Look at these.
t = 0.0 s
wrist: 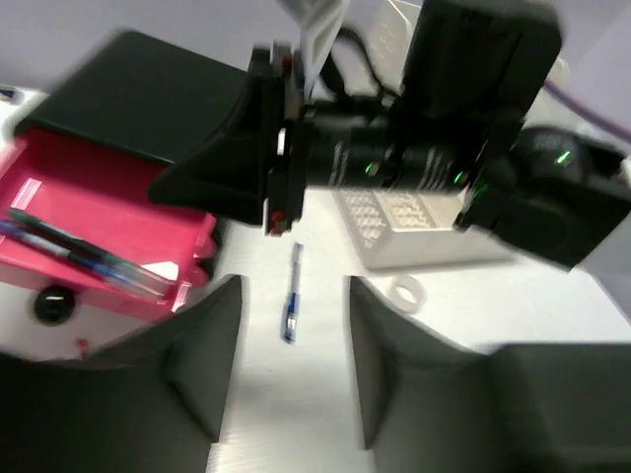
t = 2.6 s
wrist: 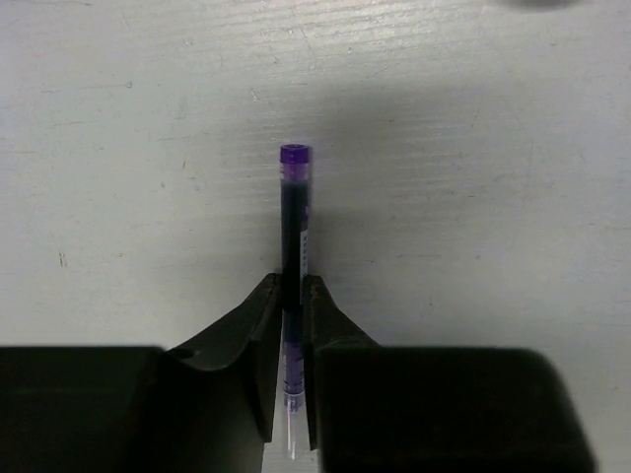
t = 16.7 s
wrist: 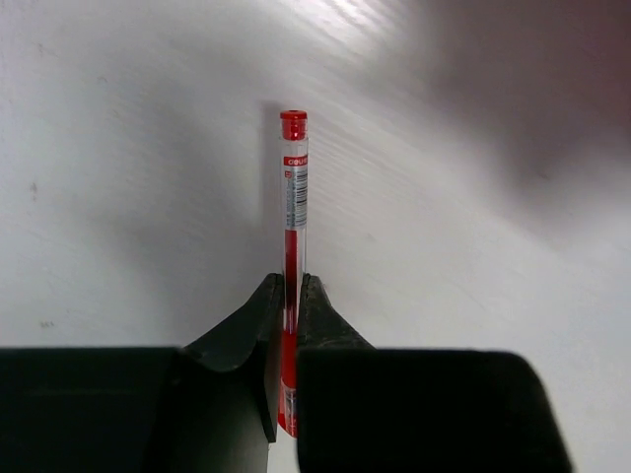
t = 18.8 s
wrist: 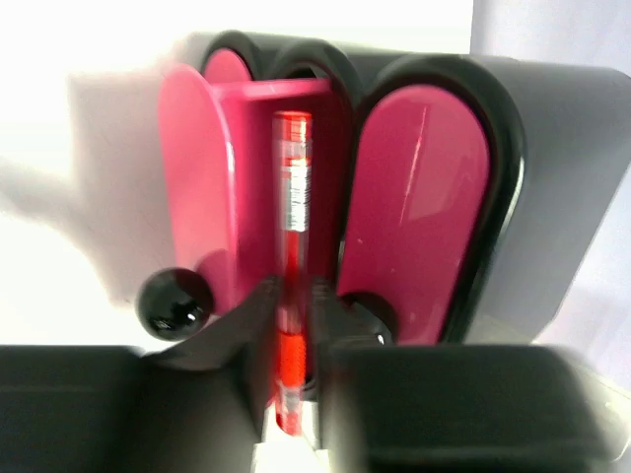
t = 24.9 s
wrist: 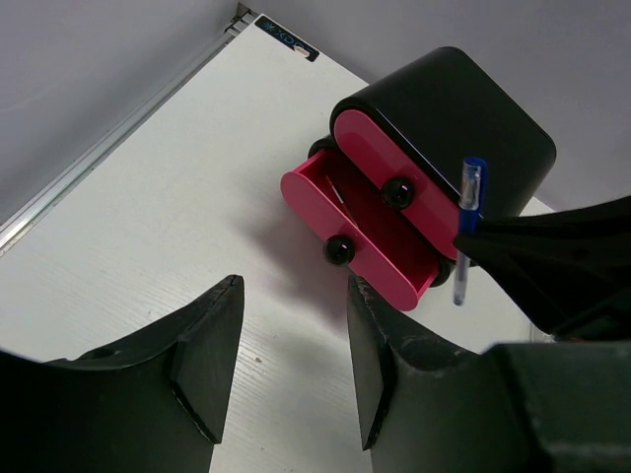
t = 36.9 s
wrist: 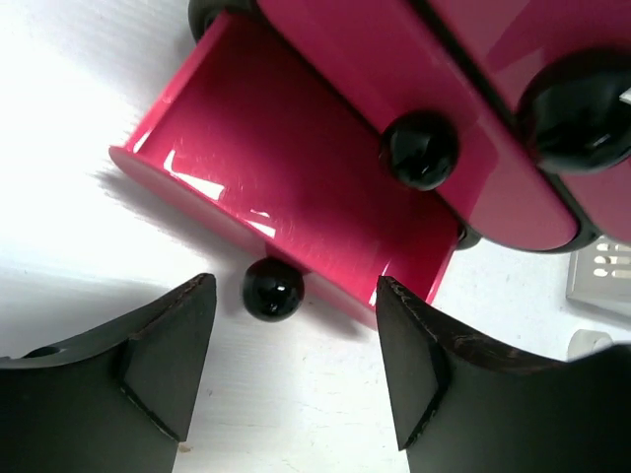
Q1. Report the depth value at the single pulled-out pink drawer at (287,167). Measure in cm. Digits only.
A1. 21.5

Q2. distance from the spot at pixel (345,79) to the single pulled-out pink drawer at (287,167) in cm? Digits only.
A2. 7.1

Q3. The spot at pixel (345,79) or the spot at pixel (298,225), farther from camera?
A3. spot at pixel (298,225)

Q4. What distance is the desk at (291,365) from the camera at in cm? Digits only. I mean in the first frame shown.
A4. 44.4

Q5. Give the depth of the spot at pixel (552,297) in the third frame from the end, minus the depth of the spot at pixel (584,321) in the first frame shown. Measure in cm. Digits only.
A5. -42.1

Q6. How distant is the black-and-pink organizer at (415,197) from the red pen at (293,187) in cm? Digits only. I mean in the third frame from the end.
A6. 4.3

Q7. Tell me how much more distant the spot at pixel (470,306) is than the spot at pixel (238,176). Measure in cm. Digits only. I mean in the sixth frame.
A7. 10.2

